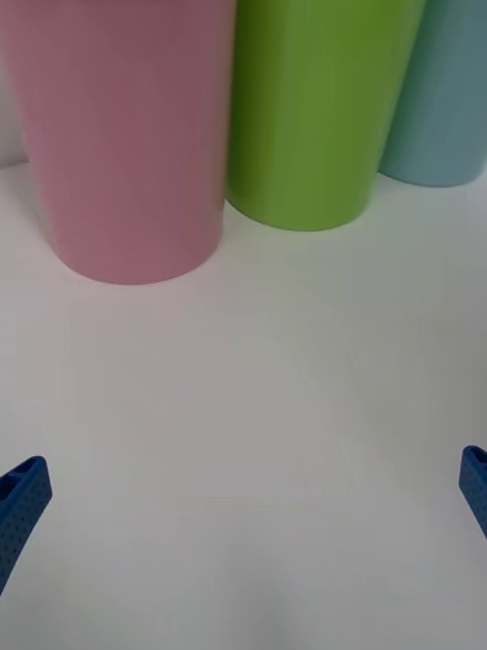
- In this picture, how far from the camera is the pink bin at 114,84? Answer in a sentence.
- Relative to the camera, the pink bin at 114,84 sits at a depth of 31.2 centimetres.
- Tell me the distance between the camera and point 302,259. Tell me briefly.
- In camera coordinates, point 302,259 has a depth of 45.8 centimetres.
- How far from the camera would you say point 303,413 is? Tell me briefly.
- The photo places point 303,413 at a depth of 34.5 centimetres.
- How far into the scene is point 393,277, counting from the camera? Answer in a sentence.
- In this image, the depth of point 393,277 is roughly 44.7 centimetres.
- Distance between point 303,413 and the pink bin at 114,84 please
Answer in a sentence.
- Between point 303,413 and the pink bin at 114,84, the distance is 22.5 centimetres.
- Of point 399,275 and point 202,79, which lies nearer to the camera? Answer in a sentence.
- Out of point 399,275 and point 202,79, closest to the camera is point 202,79.
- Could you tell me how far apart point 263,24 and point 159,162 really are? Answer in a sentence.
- Point 159,162 lies at a distance from point 263,24 of about 12.7 centimetres.
